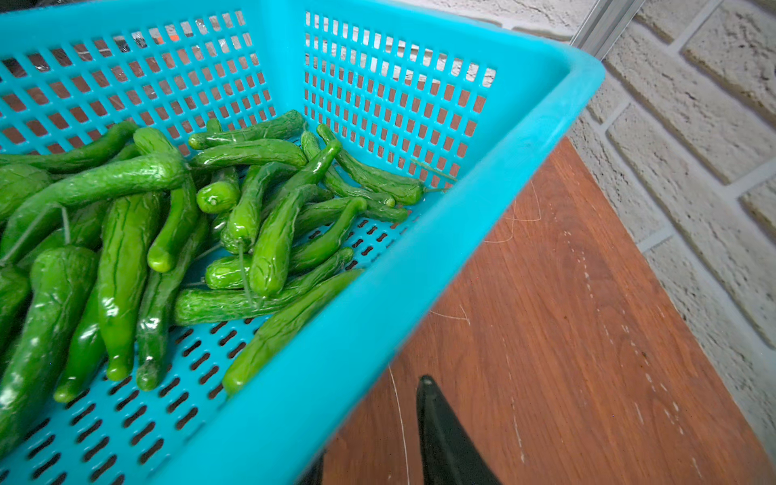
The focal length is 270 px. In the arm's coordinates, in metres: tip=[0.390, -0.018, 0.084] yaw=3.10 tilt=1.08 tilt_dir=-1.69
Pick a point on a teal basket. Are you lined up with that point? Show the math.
Teal basket: pixel (462, 95)
Spot straight below the gripper: (359, 416)
Gap right in the image ≈ 0.049 m
Gap up in the image ≈ 0.163 m
Image right, in the arm's axes = (cos(yaw), sin(yaw)) = (cos(3.10), sin(3.10)) = (-0.999, 0.042)
Image up, in the arm's axes = (-sin(yaw), cos(yaw)) = (-0.042, -0.999)
Move = gap right * image right + gap up * image up = 0.049 * (-0.999, 0.042) + 0.163 * (-0.042, -0.999) = (-0.056, -0.161) m
Target = tip + move = (0.390, -0.018) + (-0.056, -0.161) = (0.334, -0.179) m
Length of the move = sqrt((-0.056)^2 + (-0.161)^2) = 0.170 m
Lined up (within 0.02 m)? 0.170 >= 0.02, so no
